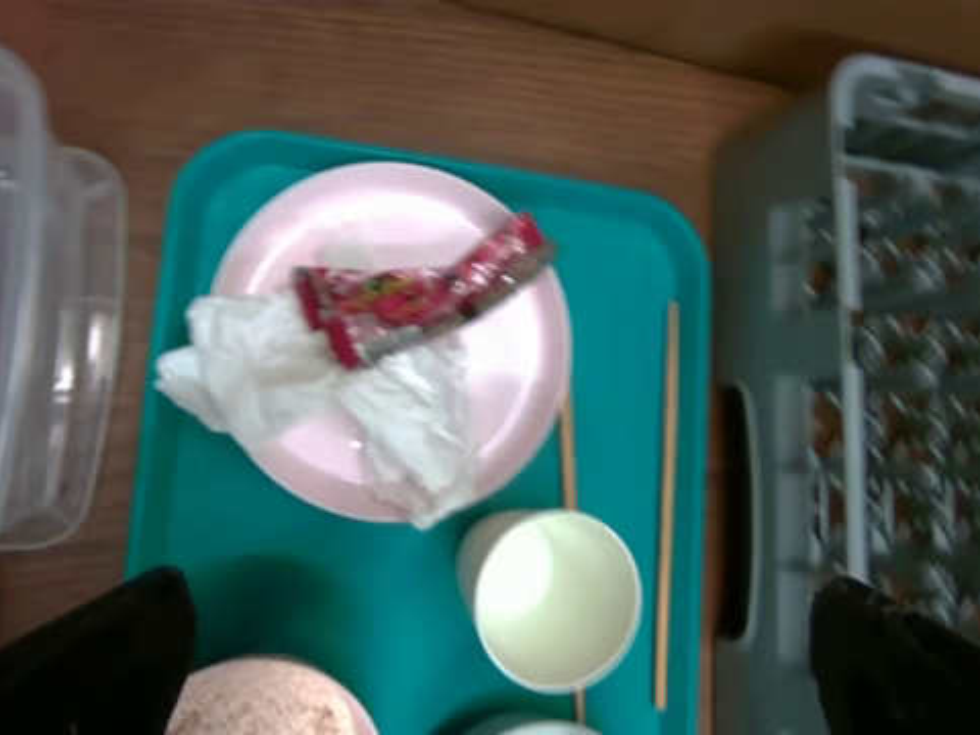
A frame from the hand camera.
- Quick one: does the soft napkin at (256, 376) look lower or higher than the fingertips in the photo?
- higher
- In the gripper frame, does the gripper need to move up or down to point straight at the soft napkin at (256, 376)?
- down
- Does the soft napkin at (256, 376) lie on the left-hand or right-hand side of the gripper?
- left
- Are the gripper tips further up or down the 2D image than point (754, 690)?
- up
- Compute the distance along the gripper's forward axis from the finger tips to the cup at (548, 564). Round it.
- 16 cm
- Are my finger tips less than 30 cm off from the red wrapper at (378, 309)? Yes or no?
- yes
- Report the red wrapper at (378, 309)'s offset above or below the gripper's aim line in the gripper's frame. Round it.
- 4 cm down
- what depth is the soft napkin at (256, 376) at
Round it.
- 31 cm
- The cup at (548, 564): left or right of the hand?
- right
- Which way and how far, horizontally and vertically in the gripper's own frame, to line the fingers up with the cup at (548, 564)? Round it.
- 2 cm right; 14 cm down
